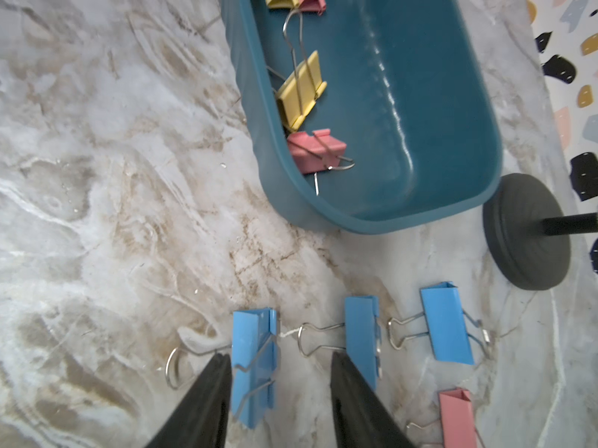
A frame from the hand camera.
1. Depth-wise, point 554,115 or point 404,276: which comes first? Reply in plain English.
When point 554,115 and point 404,276 are compared by distance to the camera, the closer is point 404,276.
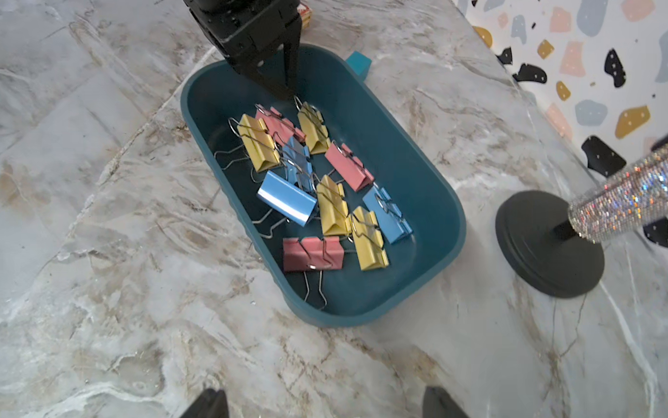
2. Depth-wise, point 77,211 or point 191,45: which comes first? Reply in plain English.
When point 77,211 and point 191,45 are compared by distance to the camera, the closer is point 77,211.
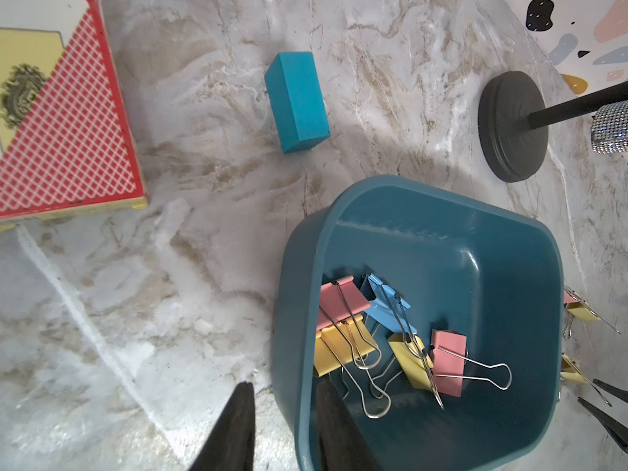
3. Depth-wise, point 157,311 or point 303,217: which comes first? Reply in plain English.
When point 157,311 and point 303,217 are compared by distance to the camera, the closer is point 157,311.
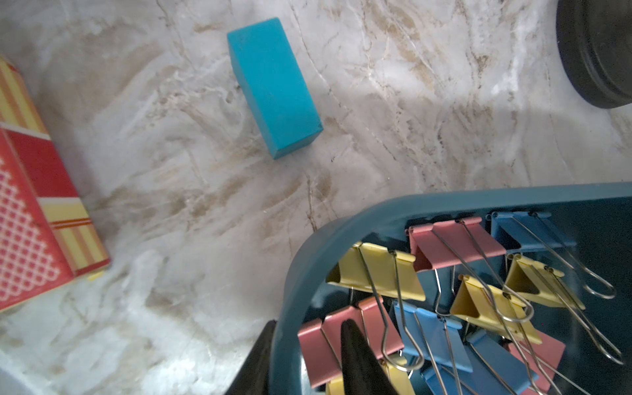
4. Depth-wise, point 505,126 or point 60,84: which comes first? Reply in plain English.
When point 505,126 and point 60,84 are compared by distance to the camera, the closer is point 60,84.
